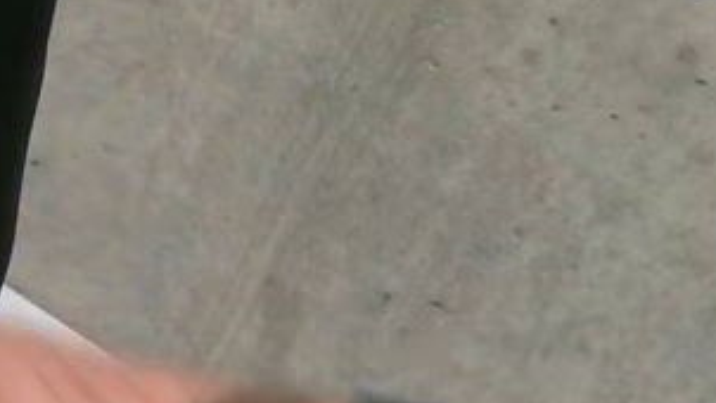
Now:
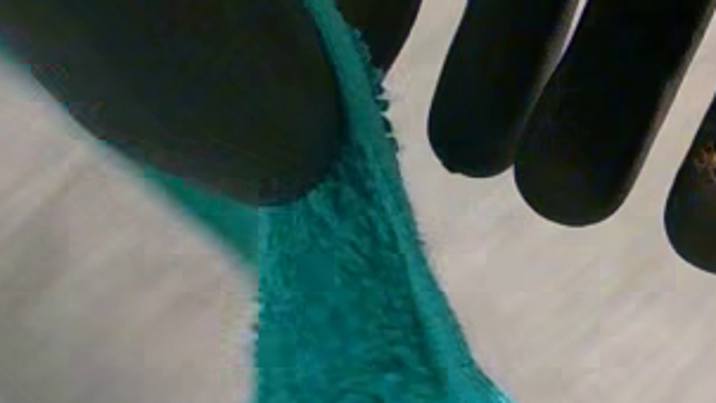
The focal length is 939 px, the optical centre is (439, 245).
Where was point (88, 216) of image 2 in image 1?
[313, 268]
